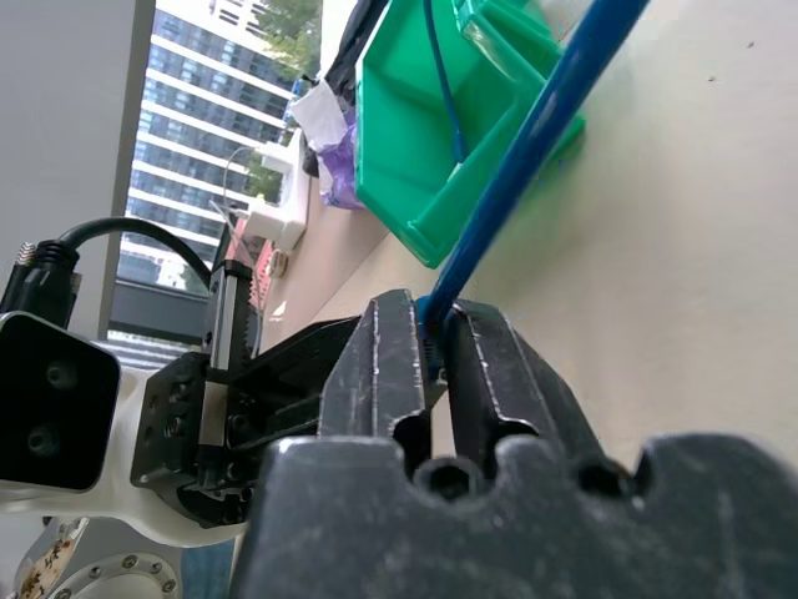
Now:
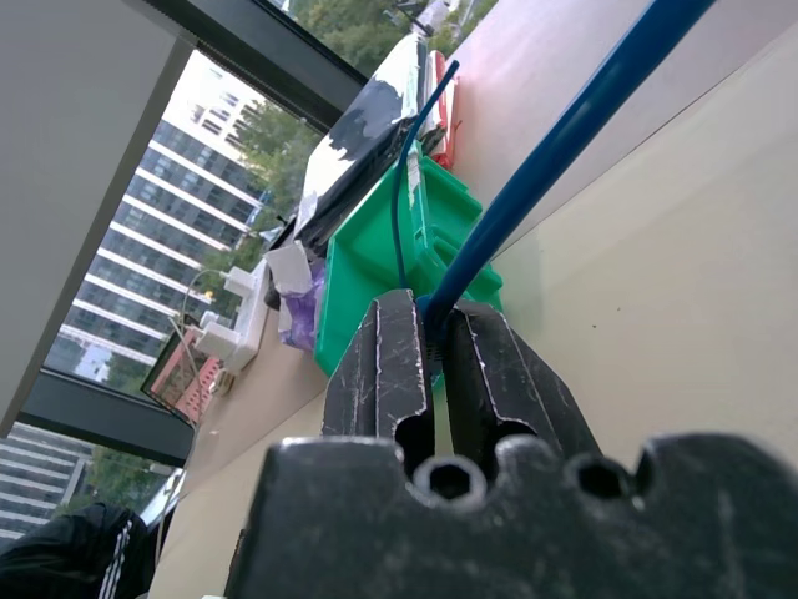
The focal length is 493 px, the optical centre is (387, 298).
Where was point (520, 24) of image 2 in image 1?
out of view
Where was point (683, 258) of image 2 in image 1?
out of view
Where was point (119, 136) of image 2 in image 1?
[123, 16]
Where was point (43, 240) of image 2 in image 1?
[80, 148]
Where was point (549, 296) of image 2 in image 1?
[629, 58]
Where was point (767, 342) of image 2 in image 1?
out of view
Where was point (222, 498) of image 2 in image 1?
hidden
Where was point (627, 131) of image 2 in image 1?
out of view
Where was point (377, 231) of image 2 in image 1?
[409, 43]
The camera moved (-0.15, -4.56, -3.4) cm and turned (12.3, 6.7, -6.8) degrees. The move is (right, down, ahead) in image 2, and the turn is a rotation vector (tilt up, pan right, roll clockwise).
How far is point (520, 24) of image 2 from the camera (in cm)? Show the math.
Match in image 1: out of view, so can't triangulate
Estimated depth ≈ 46.2 cm
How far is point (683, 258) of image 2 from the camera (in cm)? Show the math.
Match in image 1: out of view, so can't triangulate
Estimated depth ≈ 22.4 cm
